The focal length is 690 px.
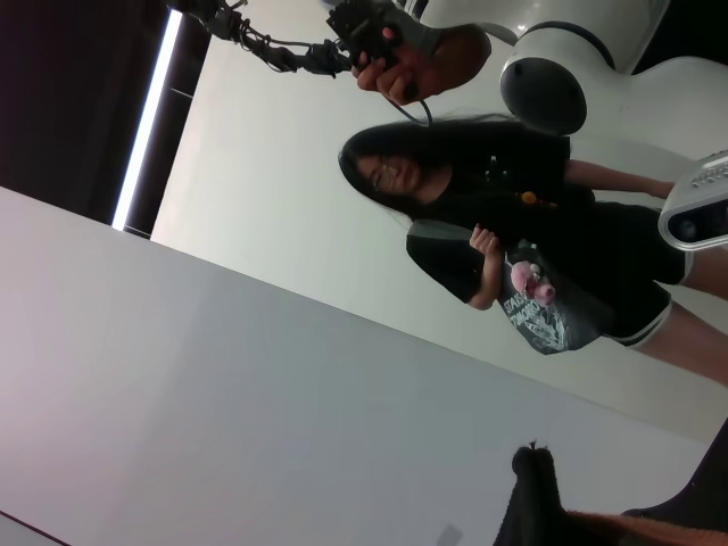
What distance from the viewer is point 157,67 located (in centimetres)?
298.0

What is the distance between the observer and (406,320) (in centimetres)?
252.5

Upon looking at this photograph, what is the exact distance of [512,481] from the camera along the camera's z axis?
781 mm

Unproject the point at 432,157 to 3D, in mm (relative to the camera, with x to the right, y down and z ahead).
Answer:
(203, -318, 1848)

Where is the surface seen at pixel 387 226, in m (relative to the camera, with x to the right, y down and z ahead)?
(0.113, -0.183, 2.546)

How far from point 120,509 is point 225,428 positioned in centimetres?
16.9

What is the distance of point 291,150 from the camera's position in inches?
105.06

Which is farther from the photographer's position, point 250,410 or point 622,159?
point 622,159

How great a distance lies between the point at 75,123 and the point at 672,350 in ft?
8.126

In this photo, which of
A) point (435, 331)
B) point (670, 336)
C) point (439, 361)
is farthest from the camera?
point (435, 331)

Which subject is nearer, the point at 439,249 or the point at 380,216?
the point at 439,249

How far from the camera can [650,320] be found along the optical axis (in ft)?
6.316

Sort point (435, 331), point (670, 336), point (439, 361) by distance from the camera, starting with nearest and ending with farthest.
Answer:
1. point (439, 361)
2. point (670, 336)
3. point (435, 331)

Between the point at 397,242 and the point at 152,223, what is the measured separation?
3.766 ft

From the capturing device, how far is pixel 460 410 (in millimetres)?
808

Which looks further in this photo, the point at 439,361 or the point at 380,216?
the point at 380,216

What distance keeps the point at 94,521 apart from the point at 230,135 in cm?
207.9

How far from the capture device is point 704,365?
1.934 meters

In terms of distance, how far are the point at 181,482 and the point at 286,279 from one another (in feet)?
5.948

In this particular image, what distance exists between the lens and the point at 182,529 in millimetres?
857

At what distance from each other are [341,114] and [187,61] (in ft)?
2.528

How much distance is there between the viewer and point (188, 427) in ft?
2.881

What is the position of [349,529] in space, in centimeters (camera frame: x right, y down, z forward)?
(-0.8, 29.6, 81.4)
